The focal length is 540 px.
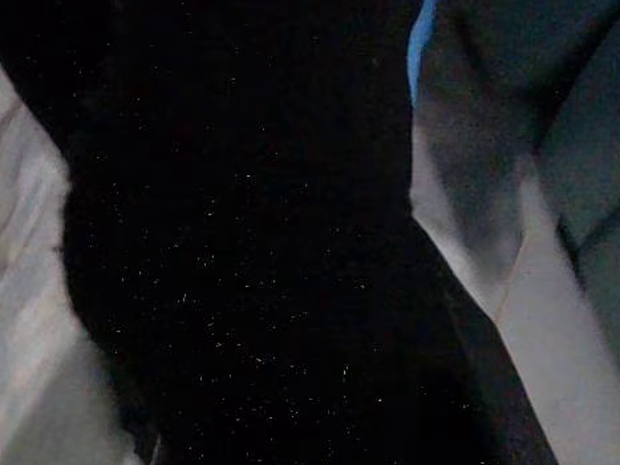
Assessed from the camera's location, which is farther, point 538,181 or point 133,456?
point 538,181

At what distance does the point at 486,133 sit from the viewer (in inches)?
35.37

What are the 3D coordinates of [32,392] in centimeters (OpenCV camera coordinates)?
(-32.7, 18.8, 62.4)

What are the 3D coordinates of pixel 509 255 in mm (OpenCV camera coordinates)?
(289, 33, 808)

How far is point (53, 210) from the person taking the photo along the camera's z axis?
2.355 ft

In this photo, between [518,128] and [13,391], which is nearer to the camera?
[13,391]

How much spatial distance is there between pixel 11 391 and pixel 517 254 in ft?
2.284

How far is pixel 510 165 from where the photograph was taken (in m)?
0.879

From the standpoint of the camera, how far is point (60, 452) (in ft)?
1.988

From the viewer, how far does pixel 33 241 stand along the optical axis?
2.282 feet

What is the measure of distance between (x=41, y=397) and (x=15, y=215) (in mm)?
246

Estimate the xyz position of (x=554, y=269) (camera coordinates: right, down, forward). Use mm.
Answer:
(355, 52, 813)

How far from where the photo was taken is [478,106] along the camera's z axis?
0.919 m

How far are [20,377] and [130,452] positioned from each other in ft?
0.521

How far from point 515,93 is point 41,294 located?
754 millimetres

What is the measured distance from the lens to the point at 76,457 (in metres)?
0.607

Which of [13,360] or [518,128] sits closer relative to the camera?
[13,360]

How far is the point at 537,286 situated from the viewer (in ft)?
2.608

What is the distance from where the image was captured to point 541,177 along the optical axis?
835mm

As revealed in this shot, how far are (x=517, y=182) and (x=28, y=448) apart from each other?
76.6 cm

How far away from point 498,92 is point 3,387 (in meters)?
0.830
